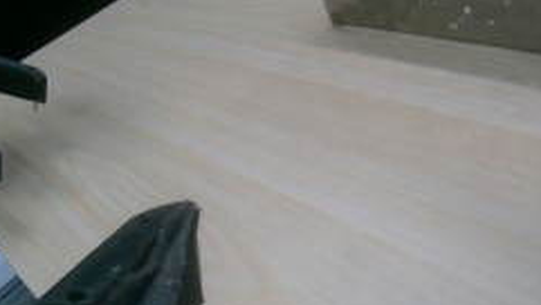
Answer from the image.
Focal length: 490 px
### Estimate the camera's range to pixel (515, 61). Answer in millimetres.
Close to 248mm.

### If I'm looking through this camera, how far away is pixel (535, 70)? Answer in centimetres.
23.7cm.

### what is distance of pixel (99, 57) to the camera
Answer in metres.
It's roughly 0.466m from the lens.

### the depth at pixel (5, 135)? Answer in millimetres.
Close to 411mm.

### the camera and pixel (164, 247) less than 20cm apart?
yes

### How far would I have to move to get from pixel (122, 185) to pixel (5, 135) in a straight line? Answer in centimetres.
Roughly 16.3cm in a straight line.

